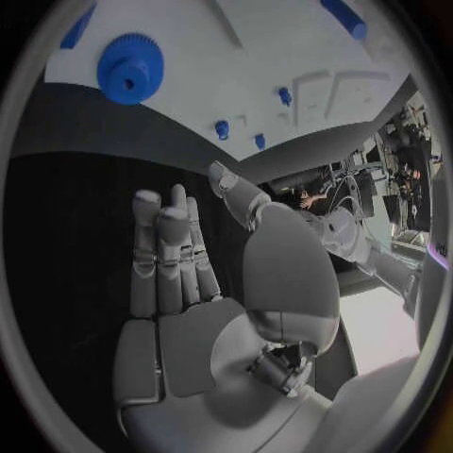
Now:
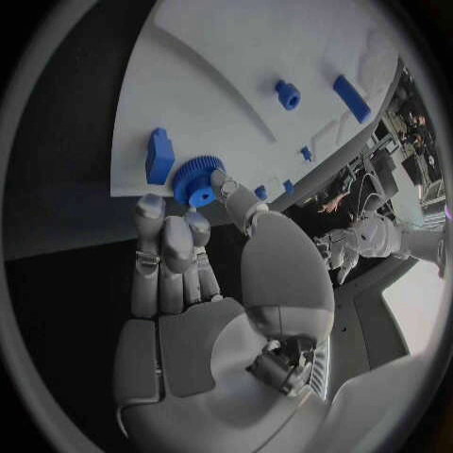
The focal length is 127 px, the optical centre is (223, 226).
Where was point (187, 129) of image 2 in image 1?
out of view
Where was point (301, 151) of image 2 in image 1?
[279, 91]
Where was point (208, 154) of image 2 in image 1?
[146, 34]
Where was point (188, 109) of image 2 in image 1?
out of view
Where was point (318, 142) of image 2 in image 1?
[302, 90]
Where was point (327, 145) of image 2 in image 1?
[314, 108]
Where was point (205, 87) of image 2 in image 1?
out of view
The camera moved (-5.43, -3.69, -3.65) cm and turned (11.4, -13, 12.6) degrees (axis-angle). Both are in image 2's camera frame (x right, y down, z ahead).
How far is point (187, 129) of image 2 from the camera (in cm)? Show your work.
Match in image 1: out of view, so can't triangulate
Estimated depth ≈ 8.2 cm
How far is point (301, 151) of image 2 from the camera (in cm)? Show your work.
Match in image 1: (279, 91)
Lens distortion: too large to triangulate
Estimated depth ≈ 17.4 cm
